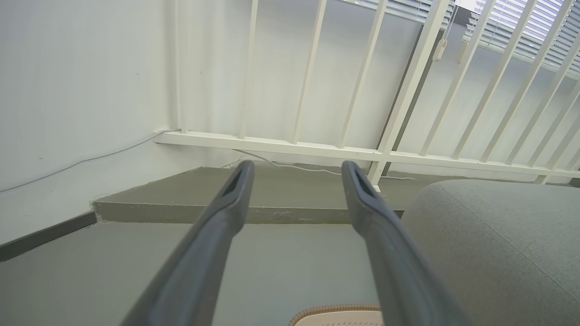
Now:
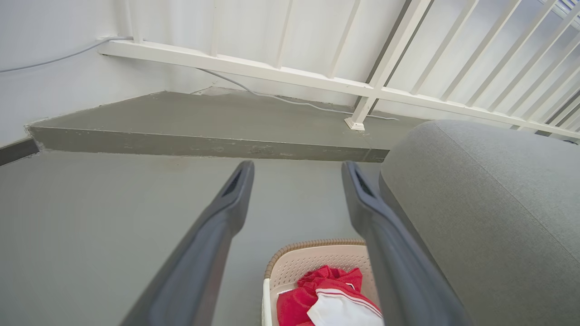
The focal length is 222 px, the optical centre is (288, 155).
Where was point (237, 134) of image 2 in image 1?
[260, 202]
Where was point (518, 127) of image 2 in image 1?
[545, 176]
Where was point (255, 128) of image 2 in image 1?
[276, 195]
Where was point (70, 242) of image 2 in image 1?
[115, 303]
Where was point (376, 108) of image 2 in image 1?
[391, 170]
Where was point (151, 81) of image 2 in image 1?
[190, 160]
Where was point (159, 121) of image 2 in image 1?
[195, 193]
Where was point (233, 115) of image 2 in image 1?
[257, 185]
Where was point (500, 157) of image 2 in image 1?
[505, 215]
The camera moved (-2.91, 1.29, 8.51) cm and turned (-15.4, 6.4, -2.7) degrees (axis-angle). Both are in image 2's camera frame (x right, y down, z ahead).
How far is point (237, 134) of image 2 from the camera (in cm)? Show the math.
Same point in image 1: (260, 202)
Lens distortion: small
With the camera's turn undone = (260, 202) rotated by (15.4, -6.4, 2.7) degrees = (234, 140)
Parallax in y = 140 - 134 = 6 px, too small to triangulate
Depth ~ 67.9 cm
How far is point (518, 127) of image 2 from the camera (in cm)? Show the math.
Same point in image 1: (545, 176)
Lens distortion: too large to triangulate
Depth ~ 118.5 cm
